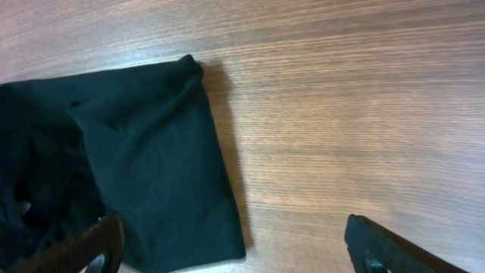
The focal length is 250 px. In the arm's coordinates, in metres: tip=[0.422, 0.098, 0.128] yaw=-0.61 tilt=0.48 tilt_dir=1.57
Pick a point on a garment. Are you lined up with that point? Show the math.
Garment: at (110, 149)
Going straight down, the gripper lands at: (282, 169)
Error right in the image ≈ -0.178 m
Error up in the image ≈ 0.014 m
Image right, in the arm's axes = (cos(yaw), sin(yaw)) = (cos(-0.61), sin(-0.61)) = (0.820, -0.573)
Image up, in the arm's axes = (-sin(yaw), cos(yaw)) = (0.573, 0.820)
Move = error right × image right + error up × image up = -0.178 × (0.820, -0.573) + 0.014 × (0.573, 0.820) = (-0.138, 0.113) m
Target = tip + move = (0.422, 0.098) + (-0.138, 0.113) = (0.284, 0.211) m
Length of the move = √((-0.138)² + 0.113²) = 0.178 m
Lined up (within 0.02 m)? 0.178 ≥ 0.02, so no
